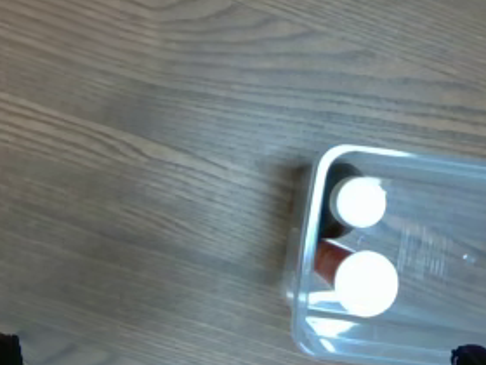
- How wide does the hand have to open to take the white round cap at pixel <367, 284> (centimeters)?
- 3.4 cm
